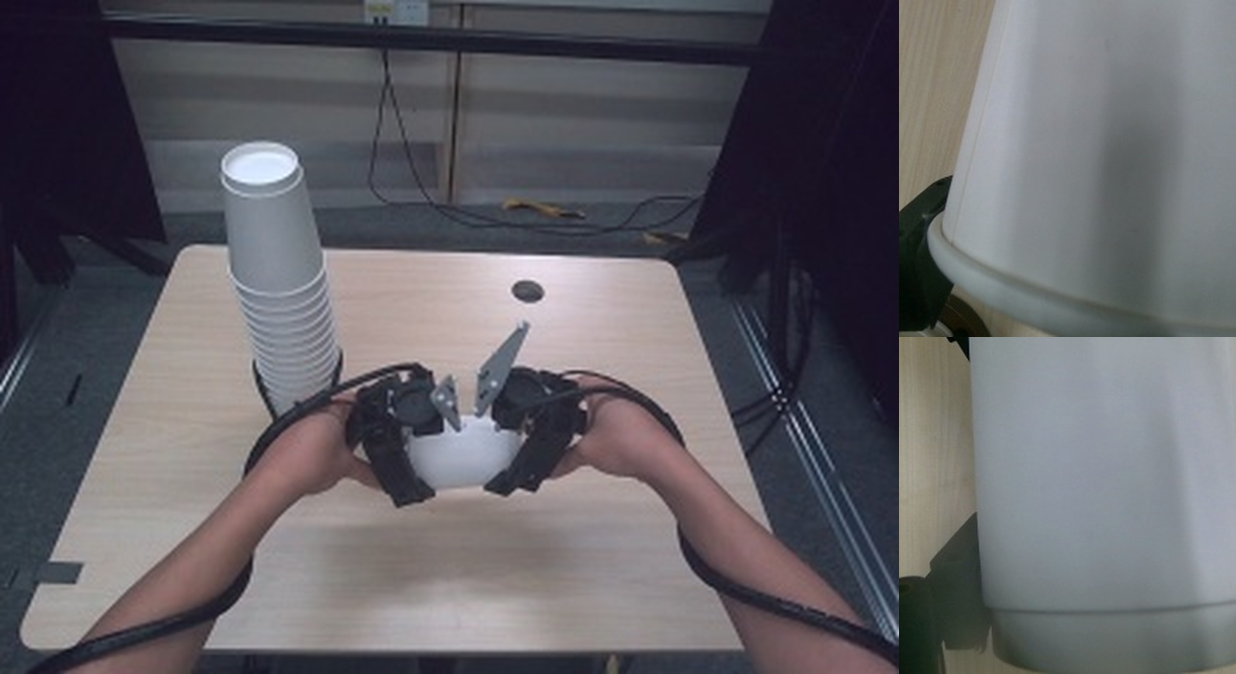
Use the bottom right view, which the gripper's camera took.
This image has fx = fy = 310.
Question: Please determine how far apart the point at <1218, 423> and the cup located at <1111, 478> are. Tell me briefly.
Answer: Around 27 mm, point to point.

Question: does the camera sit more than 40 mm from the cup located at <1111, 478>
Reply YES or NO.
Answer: YES

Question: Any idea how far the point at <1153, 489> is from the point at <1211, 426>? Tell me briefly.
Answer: roughly 19 mm

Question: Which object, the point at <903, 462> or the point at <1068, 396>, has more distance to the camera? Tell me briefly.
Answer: The point at <903, 462>, by depth.

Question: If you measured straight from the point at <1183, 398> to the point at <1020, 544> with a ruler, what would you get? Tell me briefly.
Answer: 47 mm or so.

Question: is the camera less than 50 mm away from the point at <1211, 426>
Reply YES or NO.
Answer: NO

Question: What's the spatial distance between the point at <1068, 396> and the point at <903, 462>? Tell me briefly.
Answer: Roughly 190 mm.

